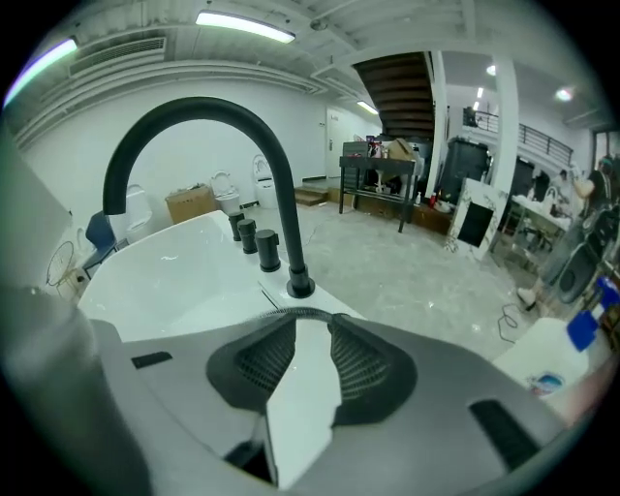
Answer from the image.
Seen from the camera, point (331, 194) lies at a depth of 2.73 m.
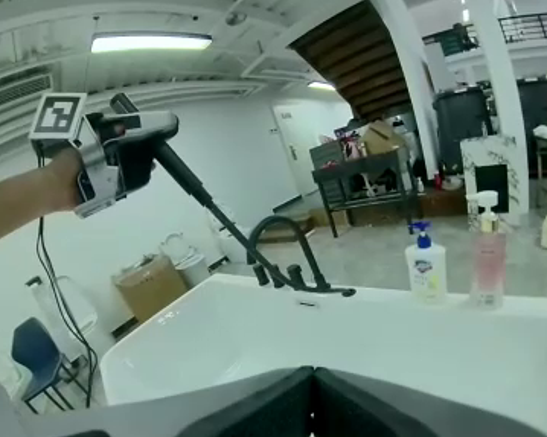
Seen from the camera, point (217, 121) lies at a depth of 3.69 m.
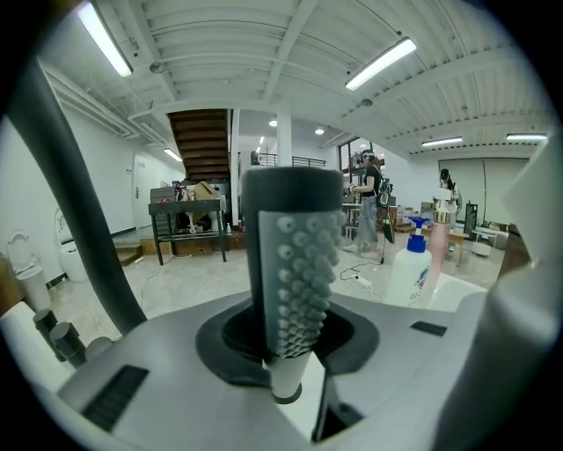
Seen from the camera, point (296, 125) lies at a depth of 5.95 m.
